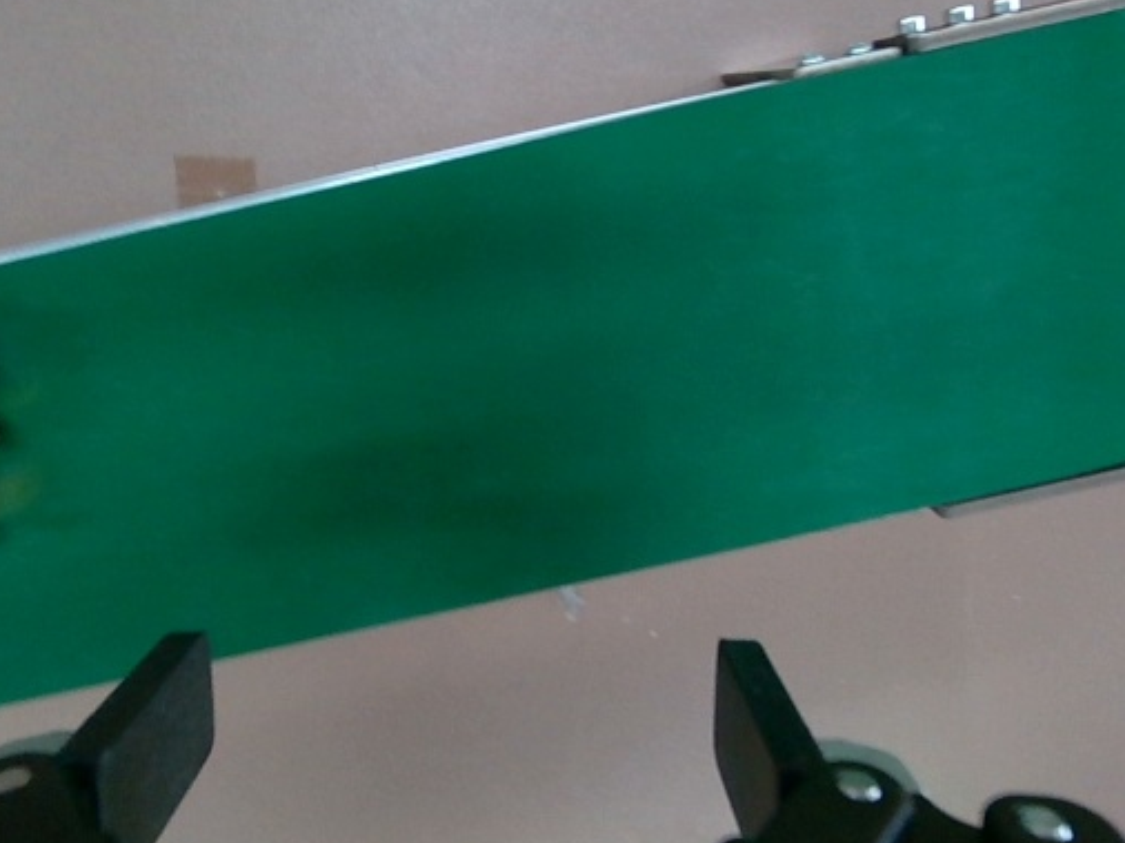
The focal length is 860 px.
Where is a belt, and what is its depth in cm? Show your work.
Location: (545, 392)
Edges: (443, 155), (534, 590)
Size in the image = sqrt((534 - 443)^2 + (590 - 155)^2) = 444 px
Physical size ≈ 14.6 cm
Distance = focal length * physical size / size in the image = 860 * 14.6 / 444 = 28.3 cm
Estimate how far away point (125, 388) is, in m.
0.265
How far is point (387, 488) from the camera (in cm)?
27.8
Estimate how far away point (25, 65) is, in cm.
30.0
